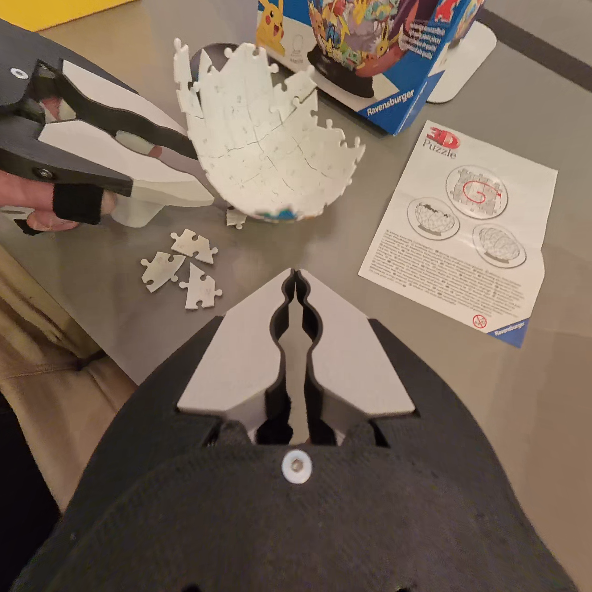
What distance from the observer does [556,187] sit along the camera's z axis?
261 mm

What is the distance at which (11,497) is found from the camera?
15.2cm

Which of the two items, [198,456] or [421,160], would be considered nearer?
[198,456]

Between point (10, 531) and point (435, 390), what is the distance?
0.797 feet

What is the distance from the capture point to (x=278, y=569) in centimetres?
3.8

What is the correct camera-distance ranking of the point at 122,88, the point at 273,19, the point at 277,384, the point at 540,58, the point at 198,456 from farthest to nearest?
the point at 540,58, the point at 273,19, the point at 122,88, the point at 277,384, the point at 198,456

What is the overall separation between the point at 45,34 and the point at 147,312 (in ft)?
1.21

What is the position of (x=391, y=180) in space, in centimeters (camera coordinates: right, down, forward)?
(9.8, -11.9, 25.5)

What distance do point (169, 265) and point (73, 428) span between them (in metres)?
0.14

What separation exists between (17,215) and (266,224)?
0.19 m

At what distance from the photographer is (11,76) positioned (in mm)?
124

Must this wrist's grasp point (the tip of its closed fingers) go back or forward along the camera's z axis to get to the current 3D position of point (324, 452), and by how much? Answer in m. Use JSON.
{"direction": "back", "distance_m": 0.101}

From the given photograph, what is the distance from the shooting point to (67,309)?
20.2cm

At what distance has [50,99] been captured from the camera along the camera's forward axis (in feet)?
0.50

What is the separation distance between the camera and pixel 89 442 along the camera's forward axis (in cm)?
18.9

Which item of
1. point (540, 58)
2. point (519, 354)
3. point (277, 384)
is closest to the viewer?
point (277, 384)

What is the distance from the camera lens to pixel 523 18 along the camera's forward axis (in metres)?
0.34

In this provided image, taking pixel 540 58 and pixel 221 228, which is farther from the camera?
pixel 540 58

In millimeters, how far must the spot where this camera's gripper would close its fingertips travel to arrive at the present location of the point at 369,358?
85

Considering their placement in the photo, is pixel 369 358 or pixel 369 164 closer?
pixel 369 358

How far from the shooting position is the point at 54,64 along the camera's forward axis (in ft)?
0.47

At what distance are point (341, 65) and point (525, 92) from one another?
24.2 cm

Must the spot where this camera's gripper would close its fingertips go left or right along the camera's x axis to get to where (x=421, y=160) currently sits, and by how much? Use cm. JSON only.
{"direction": "right", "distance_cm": 13.2}

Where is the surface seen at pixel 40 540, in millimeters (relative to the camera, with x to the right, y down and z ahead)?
(-156, 149, 151)

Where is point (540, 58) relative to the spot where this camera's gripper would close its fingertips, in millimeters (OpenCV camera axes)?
(315, -291, 167)

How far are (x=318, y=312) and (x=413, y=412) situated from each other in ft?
0.15

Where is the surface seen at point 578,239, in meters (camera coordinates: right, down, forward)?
(0.277, -0.055, 0.244)
